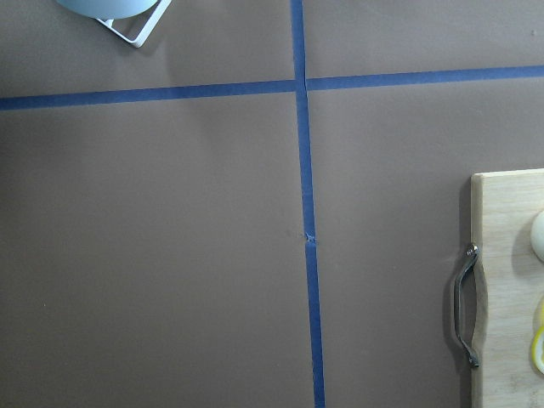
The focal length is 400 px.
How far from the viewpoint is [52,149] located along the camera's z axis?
325mm

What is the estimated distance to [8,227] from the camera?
1.081ft

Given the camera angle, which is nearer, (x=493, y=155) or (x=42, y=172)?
(x=42, y=172)

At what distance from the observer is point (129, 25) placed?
1.034 feet

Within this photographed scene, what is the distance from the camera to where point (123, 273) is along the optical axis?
13.38 inches

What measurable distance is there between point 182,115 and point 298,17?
125mm

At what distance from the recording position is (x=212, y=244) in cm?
34.2

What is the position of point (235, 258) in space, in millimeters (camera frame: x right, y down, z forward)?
(-32, 46, 344)

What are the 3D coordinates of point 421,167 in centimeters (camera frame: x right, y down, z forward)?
(13.0, -3.4, 34.5)

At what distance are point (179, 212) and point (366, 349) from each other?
0.209 meters

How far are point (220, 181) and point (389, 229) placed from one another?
154 mm

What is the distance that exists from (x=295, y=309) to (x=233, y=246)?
0.079 metres

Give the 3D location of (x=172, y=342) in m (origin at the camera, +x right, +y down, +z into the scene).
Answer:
(-0.088, 0.121, 0.349)

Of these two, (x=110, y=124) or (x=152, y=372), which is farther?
(x=152, y=372)

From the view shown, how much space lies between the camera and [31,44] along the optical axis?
1.034ft

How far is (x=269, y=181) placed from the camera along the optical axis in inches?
13.33

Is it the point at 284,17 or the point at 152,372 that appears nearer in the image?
the point at 284,17

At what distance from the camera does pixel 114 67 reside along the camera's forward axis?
321 mm

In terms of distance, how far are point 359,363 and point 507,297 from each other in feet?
0.470

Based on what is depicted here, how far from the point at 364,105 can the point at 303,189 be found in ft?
0.288

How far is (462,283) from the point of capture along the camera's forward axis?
358 mm
